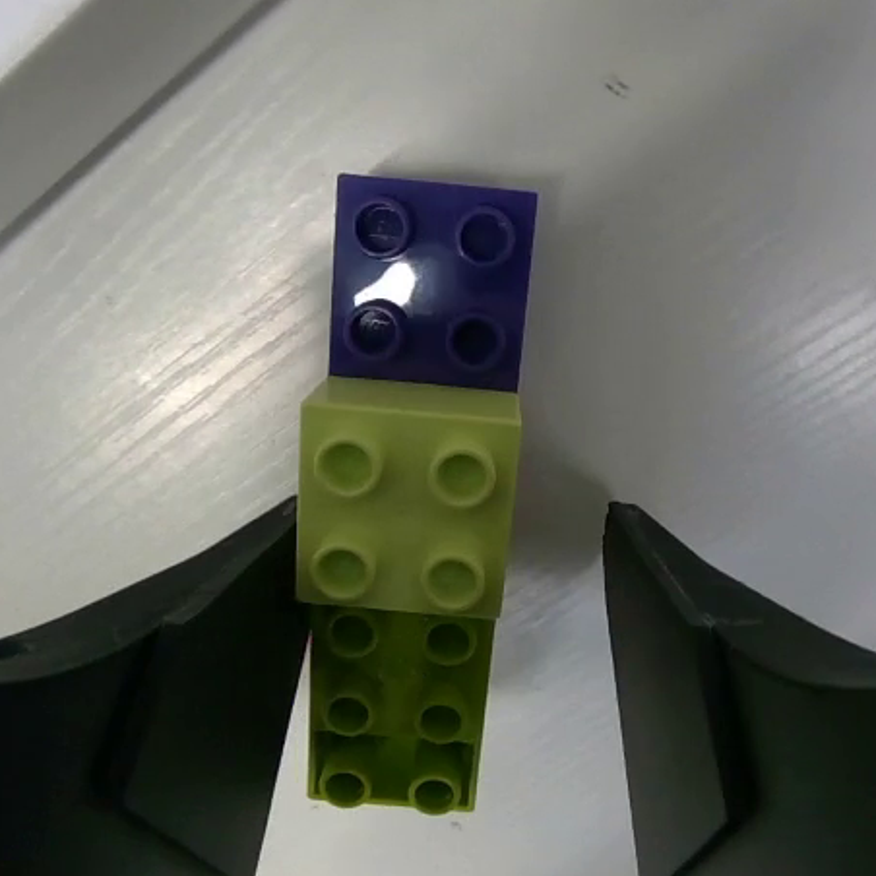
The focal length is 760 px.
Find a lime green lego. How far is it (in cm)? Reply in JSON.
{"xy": [409, 466], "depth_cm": 10.8}
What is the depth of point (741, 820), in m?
0.07
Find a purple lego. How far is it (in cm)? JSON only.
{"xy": [431, 256], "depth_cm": 11.8}
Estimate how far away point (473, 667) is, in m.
0.13
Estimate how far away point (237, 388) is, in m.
0.14
